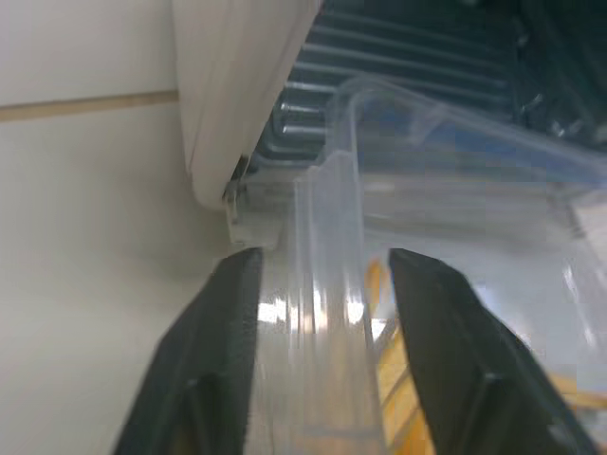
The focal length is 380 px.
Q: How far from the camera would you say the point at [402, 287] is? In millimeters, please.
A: 91 mm.
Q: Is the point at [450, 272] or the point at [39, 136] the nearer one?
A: The point at [450, 272].
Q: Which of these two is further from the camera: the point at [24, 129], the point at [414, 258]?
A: The point at [24, 129].
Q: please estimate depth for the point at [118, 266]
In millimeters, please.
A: 161 mm.
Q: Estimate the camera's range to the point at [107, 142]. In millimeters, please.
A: 182 mm.
